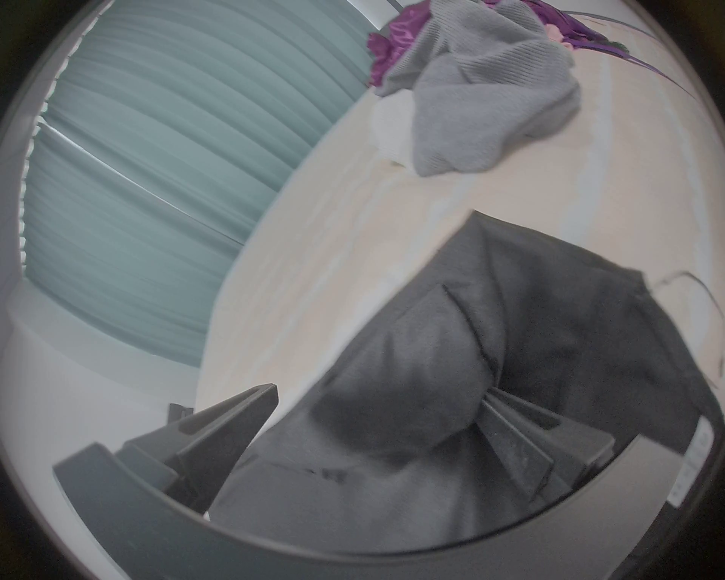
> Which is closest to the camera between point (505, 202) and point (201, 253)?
Point (505, 202).
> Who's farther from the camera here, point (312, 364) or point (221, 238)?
Point (221, 238).
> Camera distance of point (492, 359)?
About 70 mm.
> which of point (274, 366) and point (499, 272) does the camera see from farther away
Point (274, 366).
